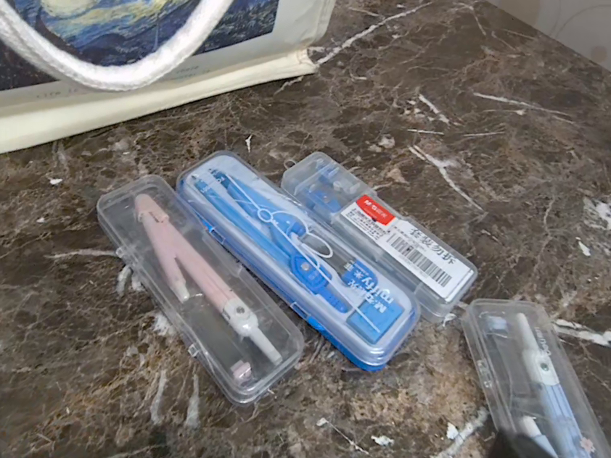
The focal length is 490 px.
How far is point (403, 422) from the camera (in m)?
0.234
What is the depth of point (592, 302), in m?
0.296
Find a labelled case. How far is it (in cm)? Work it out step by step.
Pixel: (335, 286)
Edges: (198, 163), (402, 343)
Apparent span = √((402 − 198)² + (343 − 163)²) = 272 px
Real span ≈ 15.7 cm
Distance from the camera = focal length × real span ÷ apparent span = 490 × 15.7 ÷ 272 = 28.3 cm
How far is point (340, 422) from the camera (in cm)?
23.0
